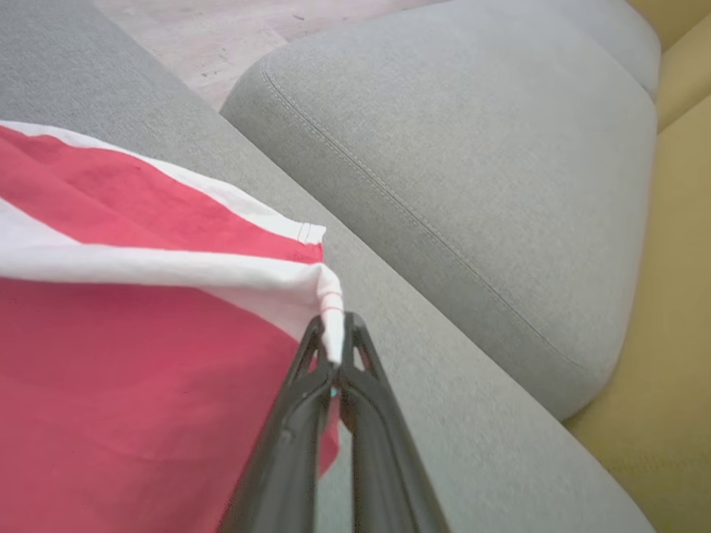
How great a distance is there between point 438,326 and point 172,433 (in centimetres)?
19.8

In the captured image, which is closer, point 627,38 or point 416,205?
point 416,205

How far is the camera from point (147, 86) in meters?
0.269

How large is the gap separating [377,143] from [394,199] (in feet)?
0.205

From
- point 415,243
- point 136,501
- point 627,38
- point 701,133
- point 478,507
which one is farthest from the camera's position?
point 627,38

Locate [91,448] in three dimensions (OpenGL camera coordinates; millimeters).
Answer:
(-106, -73, -133)

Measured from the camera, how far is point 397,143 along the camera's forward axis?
401mm

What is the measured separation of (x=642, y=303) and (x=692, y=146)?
0.544 meters

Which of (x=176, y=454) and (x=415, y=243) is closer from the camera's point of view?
(x=176, y=454)

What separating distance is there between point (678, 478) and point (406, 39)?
587mm

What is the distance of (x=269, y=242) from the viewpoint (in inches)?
8.87

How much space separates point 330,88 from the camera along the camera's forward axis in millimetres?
407

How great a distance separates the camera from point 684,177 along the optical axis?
0.721m

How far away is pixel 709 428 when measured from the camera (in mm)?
319

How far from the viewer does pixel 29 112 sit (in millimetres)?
204

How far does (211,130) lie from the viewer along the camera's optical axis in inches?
10.93

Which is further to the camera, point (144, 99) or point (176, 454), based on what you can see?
point (144, 99)

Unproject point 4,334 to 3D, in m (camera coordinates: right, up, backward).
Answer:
(-0.148, -0.028, -0.139)

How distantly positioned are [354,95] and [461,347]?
29.3 cm

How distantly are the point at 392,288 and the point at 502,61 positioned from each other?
1.682ft

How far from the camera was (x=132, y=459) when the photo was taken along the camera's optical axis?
136 mm

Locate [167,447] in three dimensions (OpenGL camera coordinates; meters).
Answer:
(-0.079, -0.076, -0.142)

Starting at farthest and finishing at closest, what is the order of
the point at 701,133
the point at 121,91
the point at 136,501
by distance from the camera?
the point at 701,133 > the point at 121,91 > the point at 136,501
